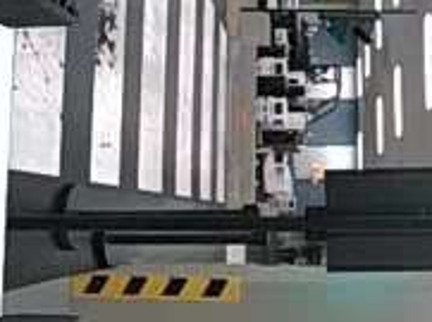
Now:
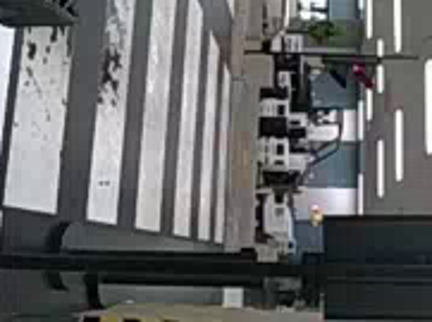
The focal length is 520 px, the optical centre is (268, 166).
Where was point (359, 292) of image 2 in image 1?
[360, 244]
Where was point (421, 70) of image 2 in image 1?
[420, 24]
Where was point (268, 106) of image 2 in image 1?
[266, 65]
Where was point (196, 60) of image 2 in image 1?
[192, 20]
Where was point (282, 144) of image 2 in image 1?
[281, 103]
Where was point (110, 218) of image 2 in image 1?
[113, 180]
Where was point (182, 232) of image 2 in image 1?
[184, 193]
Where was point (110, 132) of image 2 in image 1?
[109, 94]
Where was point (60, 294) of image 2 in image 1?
[69, 255]
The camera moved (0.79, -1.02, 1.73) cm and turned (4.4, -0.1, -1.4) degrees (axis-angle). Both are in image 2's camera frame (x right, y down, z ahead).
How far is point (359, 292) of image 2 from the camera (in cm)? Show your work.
Match in image 1: (360, 244)
Lens distortion: small
With the camera's turn undone = (360, 244) rotated by (-4.4, 0.1, 1.4) degrees = (360, 288)
Parallax in y = 288 − 292 = -4 px, too small to triangulate
Depth ≈ 162.1 cm
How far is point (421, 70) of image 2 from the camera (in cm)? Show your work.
Match in image 1: (420, 24)
Lens distortion: small
With the camera's turn undone = (420, 24) rotated by (-4.4, 0.1, 1.4) degrees = (421, 70)
Parallax in x = 421 − 421 = 0 px, too small to triangulate
Depth ≈ 730.0 cm
